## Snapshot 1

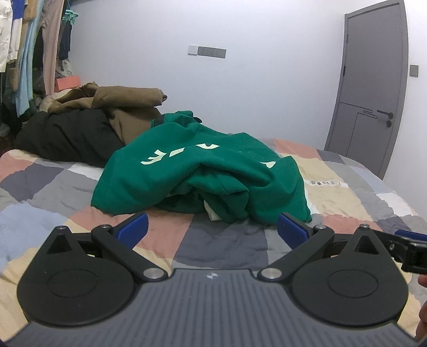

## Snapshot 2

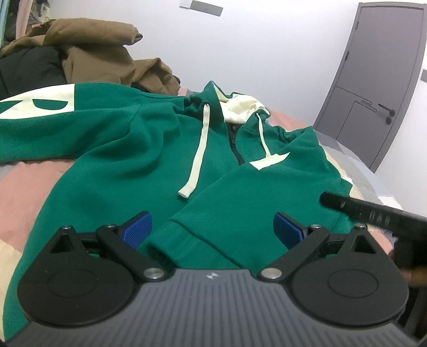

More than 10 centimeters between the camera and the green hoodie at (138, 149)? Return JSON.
{"value": true}
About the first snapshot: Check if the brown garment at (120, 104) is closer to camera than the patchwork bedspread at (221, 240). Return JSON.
{"value": false}
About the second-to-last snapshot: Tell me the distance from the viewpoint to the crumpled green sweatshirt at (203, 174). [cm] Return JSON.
{"value_cm": 38.6}
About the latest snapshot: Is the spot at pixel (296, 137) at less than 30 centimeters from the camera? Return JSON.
{"value": false}
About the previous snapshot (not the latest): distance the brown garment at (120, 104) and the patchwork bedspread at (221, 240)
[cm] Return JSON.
{"value_cm": 52.6}
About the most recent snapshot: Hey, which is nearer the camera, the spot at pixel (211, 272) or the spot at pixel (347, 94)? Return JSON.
{"value": "spot at pixel (211, 272)"}
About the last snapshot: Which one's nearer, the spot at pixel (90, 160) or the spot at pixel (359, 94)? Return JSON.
{"value": "spot at pixel (90, 160)"}
